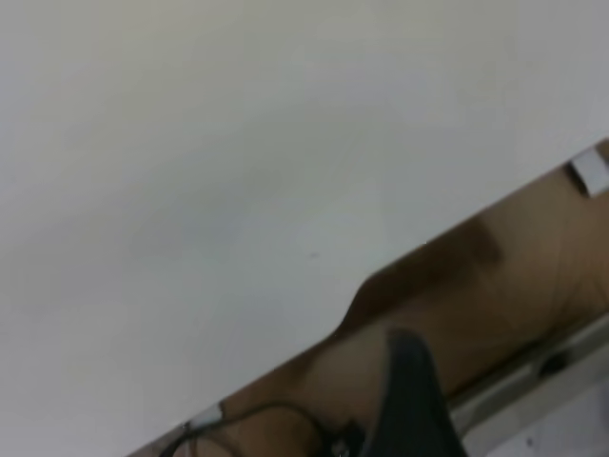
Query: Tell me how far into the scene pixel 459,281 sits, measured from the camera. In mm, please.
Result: In this image, the depth of pixel 459,281 is roughly 1039 mm.
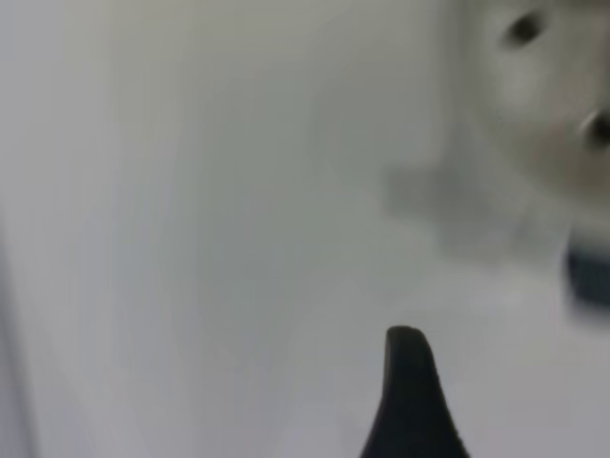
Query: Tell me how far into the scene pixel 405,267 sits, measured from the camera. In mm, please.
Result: In this image, the depth of pixel 405,267 is roughly 254 mm.
